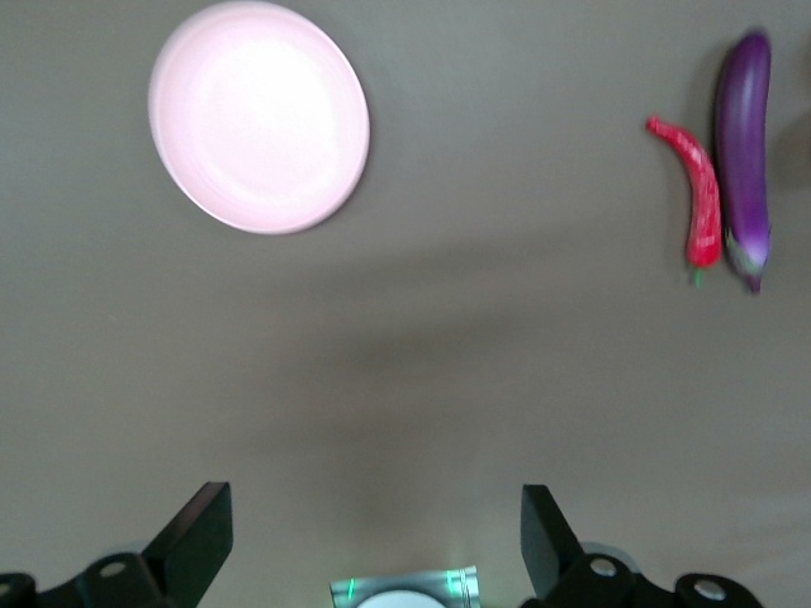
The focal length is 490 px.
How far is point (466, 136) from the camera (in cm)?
47.7
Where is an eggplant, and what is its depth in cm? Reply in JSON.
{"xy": [744, 145], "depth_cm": 45.2}
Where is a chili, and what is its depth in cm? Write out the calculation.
Pixel: (696, 193)
Endpoints: (672, 124), (715, 262)
Apparent size = √((715 - 672)² + (262 - 124)²) = 145 px
True size ≈ 14.4 cm
Depth = focal length × true size / apparent size = 490 × 14.4 / 145 = 48.7 cm
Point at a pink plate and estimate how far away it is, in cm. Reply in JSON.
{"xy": [260, 117], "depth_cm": 46.5}
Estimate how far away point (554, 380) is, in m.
0.556
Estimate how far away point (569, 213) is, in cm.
50.0
